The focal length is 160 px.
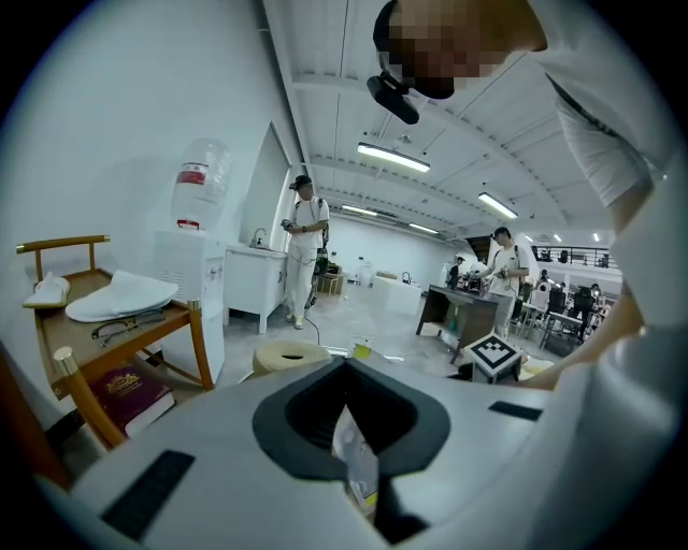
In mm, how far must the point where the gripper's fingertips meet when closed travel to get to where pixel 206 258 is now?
801

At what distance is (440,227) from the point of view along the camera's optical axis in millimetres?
4658

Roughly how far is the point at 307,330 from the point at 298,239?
1.051 m

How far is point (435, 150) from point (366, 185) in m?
2.194

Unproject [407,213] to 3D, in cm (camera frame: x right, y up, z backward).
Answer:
(198.0, 196.9, -467.2)

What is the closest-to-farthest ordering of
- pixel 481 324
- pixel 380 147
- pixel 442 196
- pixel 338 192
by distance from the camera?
pixel 481 324
pixel 380 147
pixel 442 196
pixel 338 192

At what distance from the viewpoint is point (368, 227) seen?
4680 millimetres

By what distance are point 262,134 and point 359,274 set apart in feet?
13.287

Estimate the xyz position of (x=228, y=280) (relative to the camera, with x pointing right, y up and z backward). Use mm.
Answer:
(-1094, -44, -1345)

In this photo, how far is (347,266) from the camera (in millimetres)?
4840

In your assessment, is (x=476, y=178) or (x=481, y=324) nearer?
(x=481, y=324)

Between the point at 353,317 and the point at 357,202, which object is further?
the point at 357,202

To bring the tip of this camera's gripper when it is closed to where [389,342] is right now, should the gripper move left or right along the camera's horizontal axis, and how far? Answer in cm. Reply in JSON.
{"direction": "right", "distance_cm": 55.1}

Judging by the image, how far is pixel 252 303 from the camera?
141.0cm

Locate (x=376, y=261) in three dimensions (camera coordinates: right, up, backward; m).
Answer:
(0.977, 0.444, -4.802)

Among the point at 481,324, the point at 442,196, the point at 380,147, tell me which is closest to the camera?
the point at 481,324

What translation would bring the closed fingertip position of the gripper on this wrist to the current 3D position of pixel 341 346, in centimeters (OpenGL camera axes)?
(-3.8, -66.5, -146.9)

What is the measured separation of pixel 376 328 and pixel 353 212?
141.84 inches

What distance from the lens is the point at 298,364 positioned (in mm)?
383

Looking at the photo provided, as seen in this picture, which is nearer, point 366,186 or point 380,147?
point 380,147

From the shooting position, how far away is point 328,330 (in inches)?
74.21

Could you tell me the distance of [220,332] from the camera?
0.855m

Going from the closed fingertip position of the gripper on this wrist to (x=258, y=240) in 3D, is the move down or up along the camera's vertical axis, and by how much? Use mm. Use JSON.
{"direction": "up", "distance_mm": 513}

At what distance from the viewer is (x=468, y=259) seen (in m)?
4.838

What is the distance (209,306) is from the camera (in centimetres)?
68.1

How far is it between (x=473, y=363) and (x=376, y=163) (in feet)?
12.645

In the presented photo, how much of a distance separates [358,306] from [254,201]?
2561 millimetres
